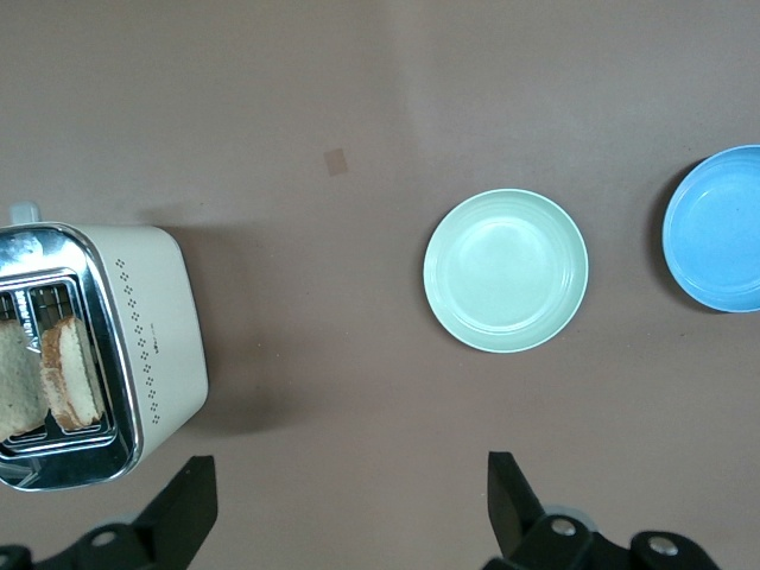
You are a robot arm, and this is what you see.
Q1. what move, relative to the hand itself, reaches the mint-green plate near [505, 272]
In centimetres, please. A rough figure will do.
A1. 16 to the right, 5 up and 41 forward

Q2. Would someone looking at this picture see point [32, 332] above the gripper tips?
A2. yes

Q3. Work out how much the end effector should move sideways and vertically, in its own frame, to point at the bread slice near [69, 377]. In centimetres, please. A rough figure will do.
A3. 27 to the left and 4 down

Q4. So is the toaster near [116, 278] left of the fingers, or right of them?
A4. left

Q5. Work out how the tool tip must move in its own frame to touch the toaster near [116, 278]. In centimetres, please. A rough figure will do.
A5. 24 to the left, 5 up and 27 forward

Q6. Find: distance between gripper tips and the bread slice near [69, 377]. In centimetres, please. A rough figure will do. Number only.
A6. 36

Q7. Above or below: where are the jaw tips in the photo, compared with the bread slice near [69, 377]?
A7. below

